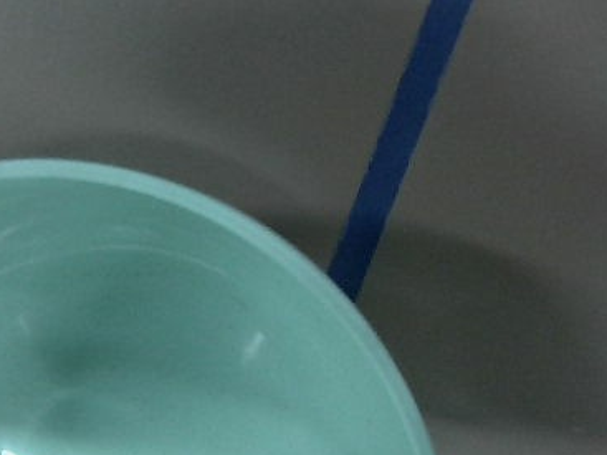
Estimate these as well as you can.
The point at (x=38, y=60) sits 19.6 cm from the camera.
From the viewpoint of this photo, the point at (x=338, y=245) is 19.5 cm away.
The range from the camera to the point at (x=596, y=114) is 18.4 cm.
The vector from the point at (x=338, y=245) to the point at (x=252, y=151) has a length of 3.2 cm.
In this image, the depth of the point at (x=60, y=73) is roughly 19.6 cm.
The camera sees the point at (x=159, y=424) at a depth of 19.7 cm.
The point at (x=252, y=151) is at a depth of 19.4 cm.
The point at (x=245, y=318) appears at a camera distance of 19.1 cm.
